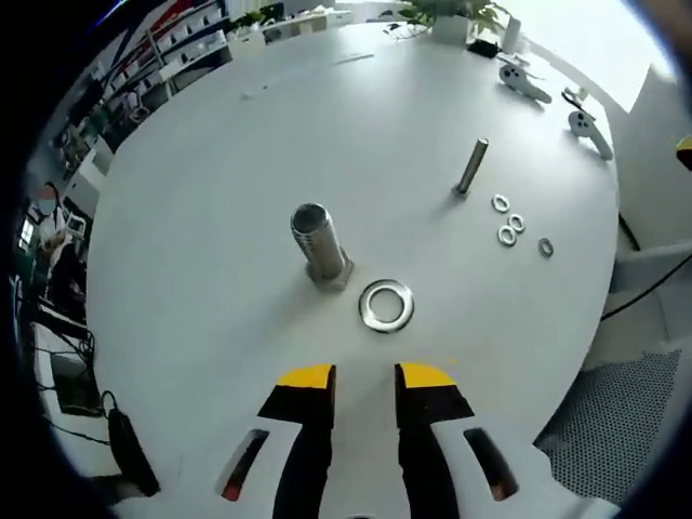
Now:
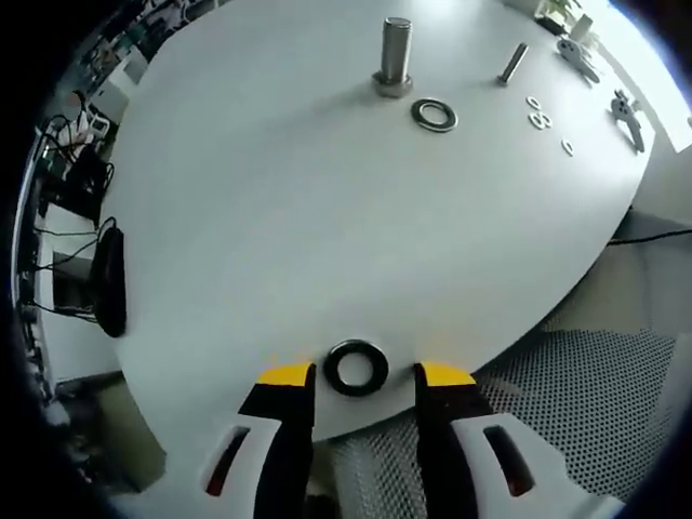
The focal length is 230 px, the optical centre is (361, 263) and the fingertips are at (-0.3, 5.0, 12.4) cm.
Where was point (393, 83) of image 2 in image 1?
[329, 278]
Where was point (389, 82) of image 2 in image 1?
[325, 278]
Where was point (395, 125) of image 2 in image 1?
[345, 333]
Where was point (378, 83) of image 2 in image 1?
[315, 280]
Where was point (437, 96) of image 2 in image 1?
[386, 267]
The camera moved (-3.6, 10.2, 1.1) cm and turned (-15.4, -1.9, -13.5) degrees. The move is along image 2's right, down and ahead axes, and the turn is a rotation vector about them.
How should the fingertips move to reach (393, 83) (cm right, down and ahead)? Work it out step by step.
Same point in image 1: (329, 278)
Lens distortion: too large to triangulate
Depth by eye: about 13.3 cm
Right of the camera: about 2.4 cm
Down from the camera: about -13.6 cm
From the fingertips = (right, down, depth) - fingertips = (2.4, -13.6, 13.3) - (-0.3, 5.0, 12.4) = (2.7, -18.6, 0.9) cm
Would closing now pinch that exact spot? no
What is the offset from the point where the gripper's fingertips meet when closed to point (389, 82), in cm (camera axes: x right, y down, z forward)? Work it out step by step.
Same point in image 1: (325, 278)
Lens distortion: too large to triangulate
Depth by eye: about 13.3 cm
Right of the camera: about 2.1 cm
Down from the camera: about -13.8 cm
From the fingertips = (right, down, depth) - fingertips = (2.1, -13.8, 13.3) - (-0.3, 5.0, 12.4) = (2.4, -18.8, 0.9) cm
Would closing now pinch that exact spot? no
